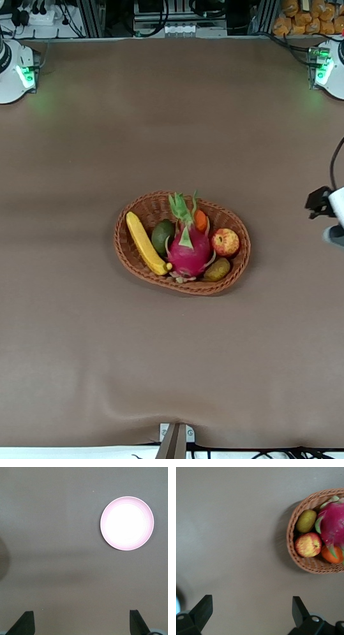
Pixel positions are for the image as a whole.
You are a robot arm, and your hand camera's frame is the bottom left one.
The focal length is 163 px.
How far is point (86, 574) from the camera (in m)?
0.66
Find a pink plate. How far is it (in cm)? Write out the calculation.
Position in the image: (127, 523)
Endpoints: (100, 523), (154, 523)
Apparent size = 154 - 100 = 54 px
Physical size ~ 19.9 cm
Distance = focal length * physical size / apparent size = 163 * 19.9 / 54 = 60.1 cm
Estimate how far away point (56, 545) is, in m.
0.64
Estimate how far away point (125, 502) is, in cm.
59.5
